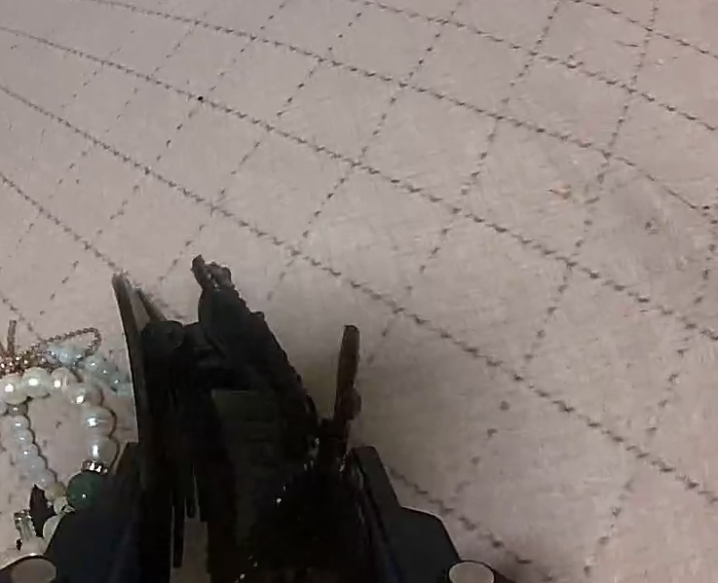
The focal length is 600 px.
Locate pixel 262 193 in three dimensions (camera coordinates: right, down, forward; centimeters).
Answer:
(-2.9, -3.0, 17.9)

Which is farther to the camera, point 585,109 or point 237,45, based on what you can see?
point 237,45

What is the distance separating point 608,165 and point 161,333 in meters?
0.127

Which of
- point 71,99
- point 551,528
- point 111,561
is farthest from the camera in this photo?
point 71,99

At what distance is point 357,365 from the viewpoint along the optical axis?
146mm

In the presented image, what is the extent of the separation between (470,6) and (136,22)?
0.155 meters

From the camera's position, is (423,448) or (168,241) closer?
(423,448)

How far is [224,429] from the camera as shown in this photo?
0.382 feet

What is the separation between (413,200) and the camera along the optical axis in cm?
16.5

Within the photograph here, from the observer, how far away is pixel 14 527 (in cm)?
14.1

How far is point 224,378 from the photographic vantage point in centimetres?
12.7

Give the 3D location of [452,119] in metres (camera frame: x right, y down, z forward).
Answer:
(0.030, -0.052, 0.176)

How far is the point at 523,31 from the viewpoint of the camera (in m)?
0.187

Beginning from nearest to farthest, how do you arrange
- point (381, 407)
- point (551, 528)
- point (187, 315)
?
point (551, 528), point (381, 407), point (187, 315)

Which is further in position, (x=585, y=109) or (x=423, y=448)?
(x=585, y=109)

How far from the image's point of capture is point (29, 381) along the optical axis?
15.6 centimetres

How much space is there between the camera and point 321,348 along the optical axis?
0.150 metres

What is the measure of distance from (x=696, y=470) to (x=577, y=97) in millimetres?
111

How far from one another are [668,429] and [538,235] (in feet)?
0.196

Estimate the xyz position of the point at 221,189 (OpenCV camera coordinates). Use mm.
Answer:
(-43, -33, 184)

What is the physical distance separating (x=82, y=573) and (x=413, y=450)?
0.081m

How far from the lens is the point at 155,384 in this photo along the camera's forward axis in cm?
12.3

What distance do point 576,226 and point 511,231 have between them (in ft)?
0.058
